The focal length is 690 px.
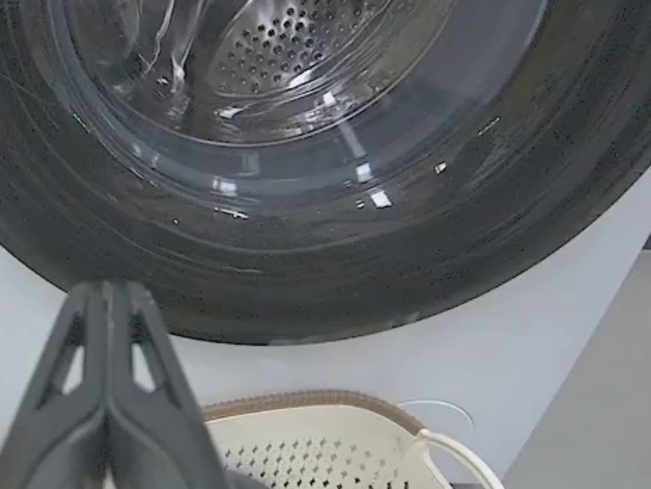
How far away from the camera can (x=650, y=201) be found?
1.909ft

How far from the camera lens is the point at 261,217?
51.1cm

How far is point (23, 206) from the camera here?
1.427ft

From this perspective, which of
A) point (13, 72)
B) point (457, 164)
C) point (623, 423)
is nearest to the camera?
point (13, 72)

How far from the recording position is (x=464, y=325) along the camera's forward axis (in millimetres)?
618

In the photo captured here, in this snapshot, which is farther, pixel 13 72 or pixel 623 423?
pixel 623 423

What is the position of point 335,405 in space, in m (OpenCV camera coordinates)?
(0.006, 0.141, 0.622)

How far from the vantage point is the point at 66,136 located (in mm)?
441

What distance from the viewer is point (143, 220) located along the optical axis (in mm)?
475

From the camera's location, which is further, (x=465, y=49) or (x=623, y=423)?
(x=623, y=423)

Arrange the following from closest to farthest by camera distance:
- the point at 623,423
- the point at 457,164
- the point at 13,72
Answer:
the point at 13,72 → the point at 457,164 → the point at 623,423

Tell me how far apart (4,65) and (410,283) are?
0.32 meters

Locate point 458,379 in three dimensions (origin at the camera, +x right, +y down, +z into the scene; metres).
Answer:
(0.110, 0.118, 0.652)

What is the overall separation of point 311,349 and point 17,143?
0.30 meters

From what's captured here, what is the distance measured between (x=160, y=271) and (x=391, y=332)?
0.21 meters

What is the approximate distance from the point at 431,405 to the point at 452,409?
21 mm

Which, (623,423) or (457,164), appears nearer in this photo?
(457,164)

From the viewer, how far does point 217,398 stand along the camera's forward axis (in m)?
0.61

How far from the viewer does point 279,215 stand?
20.30 inches

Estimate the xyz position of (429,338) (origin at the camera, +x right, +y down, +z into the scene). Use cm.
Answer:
(8.1, 7.9, 61.7)

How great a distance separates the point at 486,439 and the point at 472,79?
14.01 inches

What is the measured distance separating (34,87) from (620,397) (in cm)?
83.7

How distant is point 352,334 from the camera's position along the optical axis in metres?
0.55
